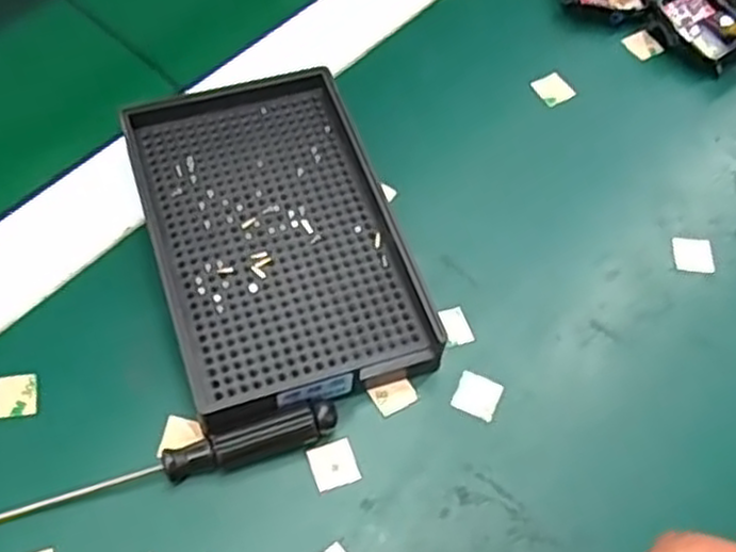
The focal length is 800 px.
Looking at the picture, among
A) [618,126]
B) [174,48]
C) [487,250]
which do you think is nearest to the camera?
[487,250]

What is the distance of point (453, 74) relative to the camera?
381 mm

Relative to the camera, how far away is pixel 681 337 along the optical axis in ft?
1.03

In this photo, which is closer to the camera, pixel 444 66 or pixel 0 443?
pixel 0 443

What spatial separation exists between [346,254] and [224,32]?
0.74m

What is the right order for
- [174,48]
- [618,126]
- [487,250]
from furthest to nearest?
1. [174,48]
2. [618,126]
3. [487,250]

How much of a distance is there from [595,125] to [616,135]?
0.40 inches

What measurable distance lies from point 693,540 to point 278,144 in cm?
20.9

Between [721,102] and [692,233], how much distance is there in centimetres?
8.3

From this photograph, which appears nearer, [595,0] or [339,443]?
[339,443]

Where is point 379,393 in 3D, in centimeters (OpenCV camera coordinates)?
(0.4, 4.3, 29.4)

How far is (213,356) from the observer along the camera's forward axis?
0.922ft

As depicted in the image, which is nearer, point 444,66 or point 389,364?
point 389,364

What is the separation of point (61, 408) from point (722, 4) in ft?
1.17

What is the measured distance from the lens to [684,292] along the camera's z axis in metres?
0.33

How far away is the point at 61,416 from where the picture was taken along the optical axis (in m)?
0.28

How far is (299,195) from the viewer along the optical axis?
31.8 centimetres

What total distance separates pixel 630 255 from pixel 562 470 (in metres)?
0.10

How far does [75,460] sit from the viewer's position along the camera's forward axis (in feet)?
0.90

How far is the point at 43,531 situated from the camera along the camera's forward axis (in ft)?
0.85

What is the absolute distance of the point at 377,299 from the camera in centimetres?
29.8

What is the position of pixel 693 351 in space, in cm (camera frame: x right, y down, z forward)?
(12.5, 2.9, 31.3)

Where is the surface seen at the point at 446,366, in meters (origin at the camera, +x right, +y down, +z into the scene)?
(0.029, 0.034, 0.302)
